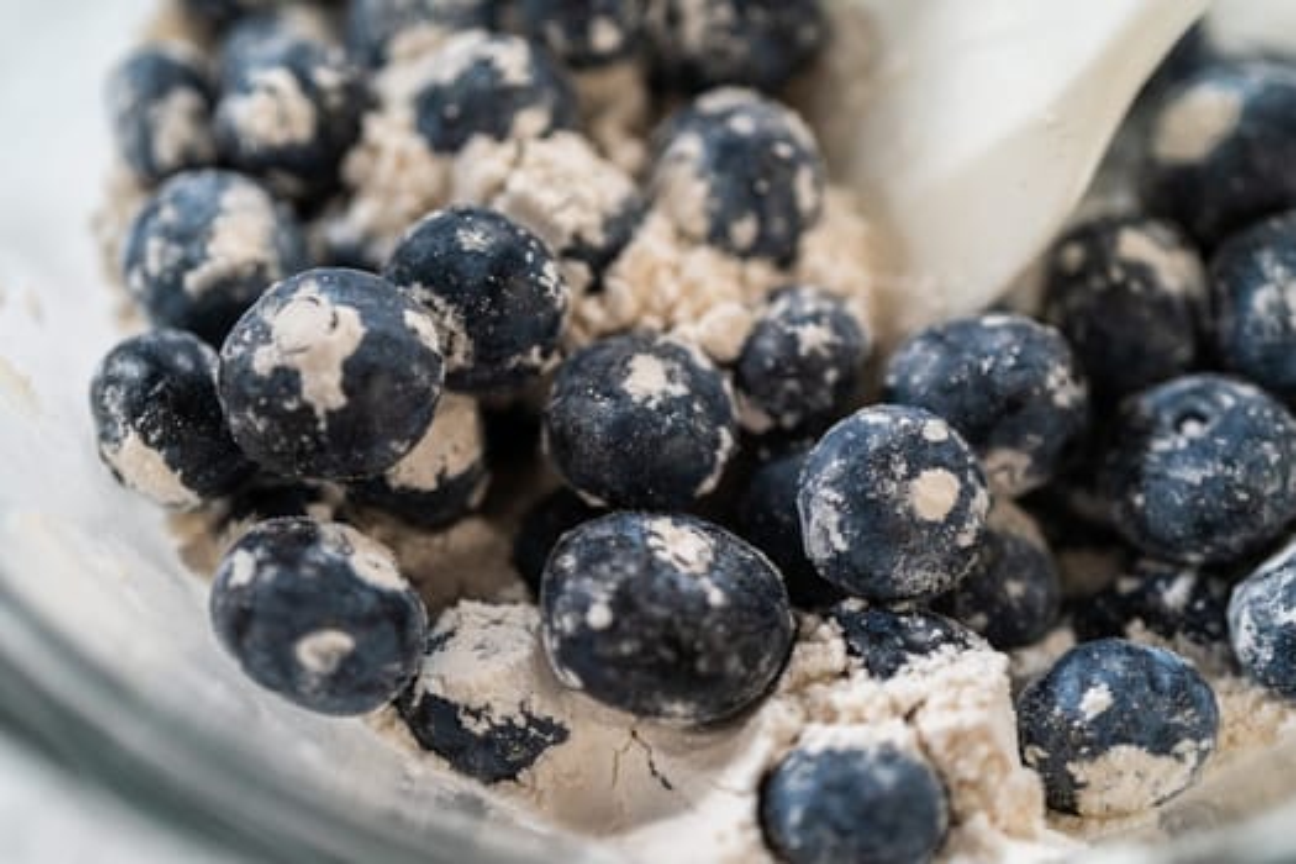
> What's the blueberry located at [665, 618]'s width (mm)?
16 millimetres
> Camera distance of the blueberry located at [665, 618]?
Options: 291 millimetres | 152 millimetres | 557 millimetres | 80 millimetres
152 millimetres
